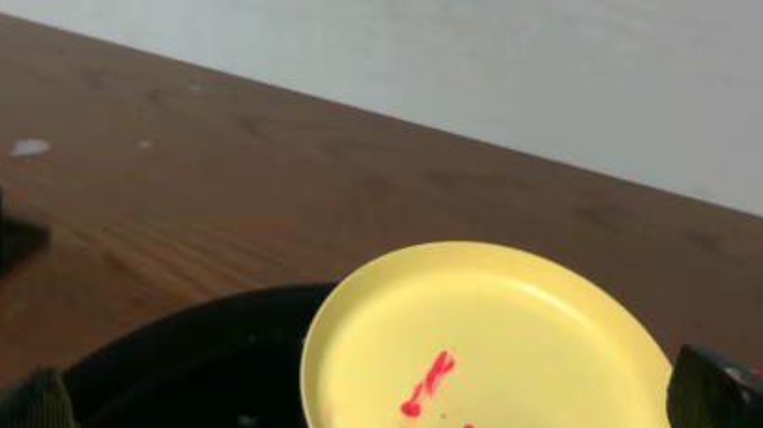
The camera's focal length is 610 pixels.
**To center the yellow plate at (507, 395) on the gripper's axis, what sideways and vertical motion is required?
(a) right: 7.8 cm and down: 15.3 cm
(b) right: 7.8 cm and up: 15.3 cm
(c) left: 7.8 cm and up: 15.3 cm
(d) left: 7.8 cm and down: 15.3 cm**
a

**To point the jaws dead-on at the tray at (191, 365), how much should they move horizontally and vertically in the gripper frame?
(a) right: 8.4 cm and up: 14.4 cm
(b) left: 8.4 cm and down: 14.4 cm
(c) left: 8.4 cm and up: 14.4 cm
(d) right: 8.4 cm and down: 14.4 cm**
b

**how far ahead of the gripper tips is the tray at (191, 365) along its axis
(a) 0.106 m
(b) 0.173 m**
b

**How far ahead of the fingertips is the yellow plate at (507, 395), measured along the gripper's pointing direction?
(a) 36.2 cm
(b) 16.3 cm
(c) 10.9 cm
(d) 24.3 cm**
b

